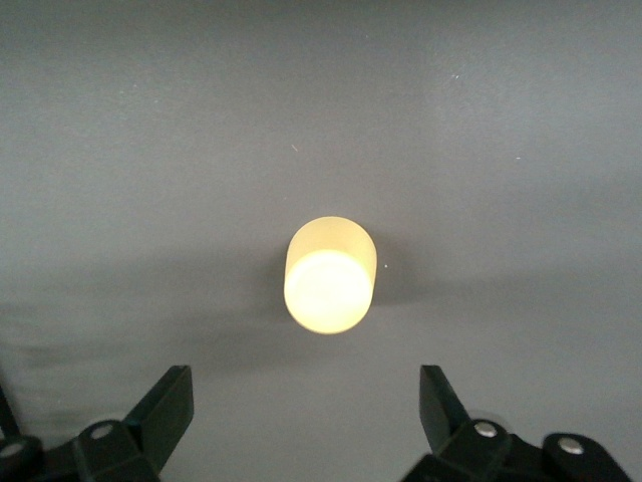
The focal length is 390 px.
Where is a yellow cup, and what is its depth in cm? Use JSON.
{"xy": [331, 263], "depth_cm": 24.1}
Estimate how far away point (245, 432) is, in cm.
36.9
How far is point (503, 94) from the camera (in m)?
0.297
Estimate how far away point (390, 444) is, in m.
0.368
